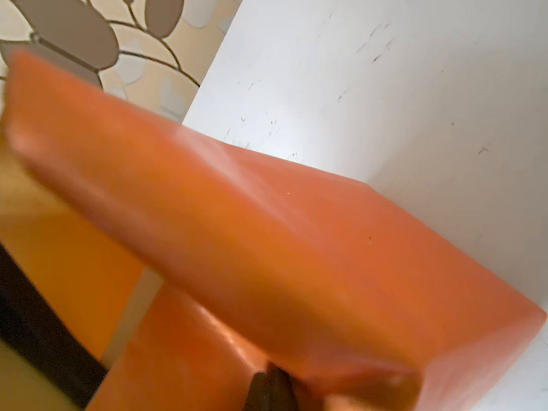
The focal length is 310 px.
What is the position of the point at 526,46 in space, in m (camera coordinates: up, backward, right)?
(0.096, -0.205, 0.163)

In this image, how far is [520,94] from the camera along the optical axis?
20.0 cm

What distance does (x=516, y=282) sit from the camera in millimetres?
176

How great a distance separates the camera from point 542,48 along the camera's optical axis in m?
0.20

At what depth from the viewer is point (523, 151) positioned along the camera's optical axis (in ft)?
0.62

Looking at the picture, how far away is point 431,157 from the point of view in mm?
228

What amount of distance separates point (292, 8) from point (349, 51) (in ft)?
0.45

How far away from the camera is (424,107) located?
9.51 inches

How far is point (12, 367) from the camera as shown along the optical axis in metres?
0.10

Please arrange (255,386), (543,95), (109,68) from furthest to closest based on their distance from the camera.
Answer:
(109,68) > (543,95) > (255,386)

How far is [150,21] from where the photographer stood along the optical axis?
51.4 cm

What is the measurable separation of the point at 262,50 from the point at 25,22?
339 millimetres

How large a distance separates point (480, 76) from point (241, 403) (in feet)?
0.80

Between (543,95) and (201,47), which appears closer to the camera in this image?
(543,95)

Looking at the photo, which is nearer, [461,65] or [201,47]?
[461,65]

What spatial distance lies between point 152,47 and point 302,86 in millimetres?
330

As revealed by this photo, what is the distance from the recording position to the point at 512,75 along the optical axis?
0.675 ft

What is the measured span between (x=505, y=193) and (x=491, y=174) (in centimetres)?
1.4

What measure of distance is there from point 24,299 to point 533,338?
223mm

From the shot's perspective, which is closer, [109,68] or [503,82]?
[503,82]

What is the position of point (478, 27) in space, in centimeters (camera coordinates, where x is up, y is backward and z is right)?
(12.1, -23.0, 14.8)

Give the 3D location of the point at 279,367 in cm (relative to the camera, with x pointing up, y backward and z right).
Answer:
(-4.3, -8.7, 0.1)

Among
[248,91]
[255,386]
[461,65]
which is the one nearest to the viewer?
[255,386]
